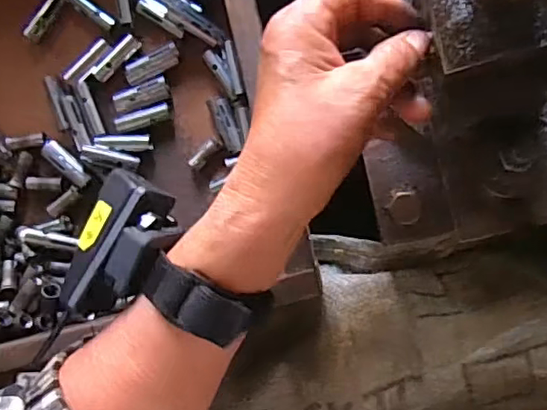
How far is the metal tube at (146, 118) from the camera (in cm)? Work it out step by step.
Opposite edges: (114, 128), (172, 111)
Actual size ≈ 4.0 cm
Size in the image = √((172 − 114)² + (128 − 111)²) = 60 px
Focal length ≈ 570 px
Depth = focal length × actual size ÷ size in the image = 570 × 4.0 ÷ 60 = 38.0 cm
